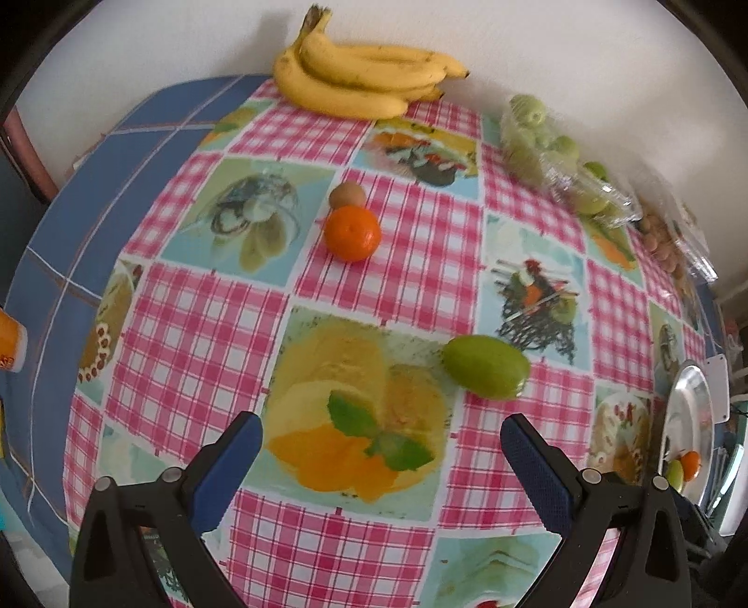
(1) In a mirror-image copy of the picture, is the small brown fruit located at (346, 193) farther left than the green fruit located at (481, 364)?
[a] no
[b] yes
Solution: a
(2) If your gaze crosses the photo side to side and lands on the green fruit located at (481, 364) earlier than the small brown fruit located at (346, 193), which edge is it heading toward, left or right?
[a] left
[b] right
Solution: a
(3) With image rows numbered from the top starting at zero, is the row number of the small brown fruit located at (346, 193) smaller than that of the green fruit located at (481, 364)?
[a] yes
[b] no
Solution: a
